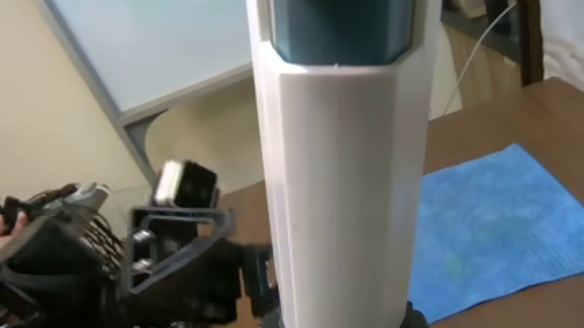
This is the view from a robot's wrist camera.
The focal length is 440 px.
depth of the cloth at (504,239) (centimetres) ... 56
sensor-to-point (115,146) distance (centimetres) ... 159
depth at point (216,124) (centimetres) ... 159
